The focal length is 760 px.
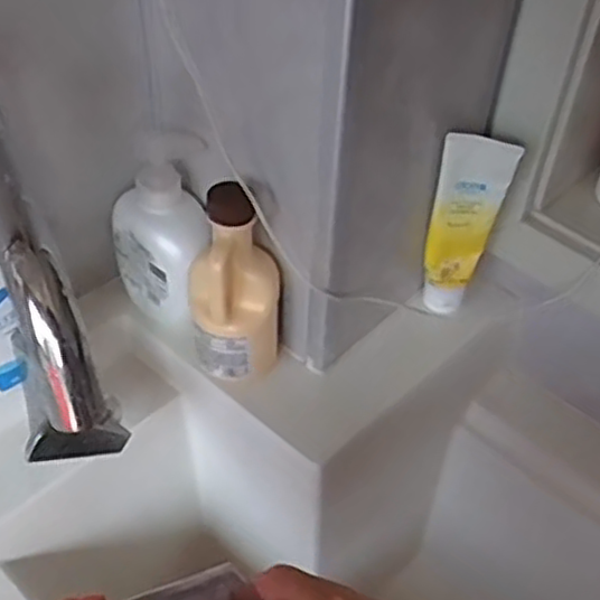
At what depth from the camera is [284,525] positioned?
65.1cm

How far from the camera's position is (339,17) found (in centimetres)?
45.8

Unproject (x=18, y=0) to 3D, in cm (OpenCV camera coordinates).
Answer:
(-18.7, -19.9, 53.2)

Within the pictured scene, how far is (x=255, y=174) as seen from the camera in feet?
1.921

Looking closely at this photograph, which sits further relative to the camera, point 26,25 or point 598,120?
point 598,120

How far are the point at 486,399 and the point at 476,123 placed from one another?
270 millimetres

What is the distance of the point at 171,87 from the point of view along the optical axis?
580 mm

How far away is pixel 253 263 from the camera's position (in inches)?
23.17

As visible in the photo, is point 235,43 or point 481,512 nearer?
point 235,43

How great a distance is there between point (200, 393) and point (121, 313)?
0.116 metres

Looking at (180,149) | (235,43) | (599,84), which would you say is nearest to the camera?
(235,43)

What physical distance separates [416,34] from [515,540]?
496 millimetres

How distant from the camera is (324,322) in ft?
2.026

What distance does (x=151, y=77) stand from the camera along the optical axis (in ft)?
1.904

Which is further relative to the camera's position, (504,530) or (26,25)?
(504,530)

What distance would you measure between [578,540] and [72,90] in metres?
0.597

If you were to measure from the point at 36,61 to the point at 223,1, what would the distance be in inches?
5.65

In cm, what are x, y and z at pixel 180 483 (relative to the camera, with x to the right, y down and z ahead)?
(-10.9, 16.9, 70.1)

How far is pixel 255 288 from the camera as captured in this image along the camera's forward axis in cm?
59.0

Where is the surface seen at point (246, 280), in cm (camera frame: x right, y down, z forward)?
(-4.0, -1.4, 58.9)

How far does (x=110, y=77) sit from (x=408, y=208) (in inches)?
10.96

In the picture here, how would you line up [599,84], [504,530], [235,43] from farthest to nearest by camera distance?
[504,530]
[599,84]
[235,43]

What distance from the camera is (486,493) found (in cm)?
76.7
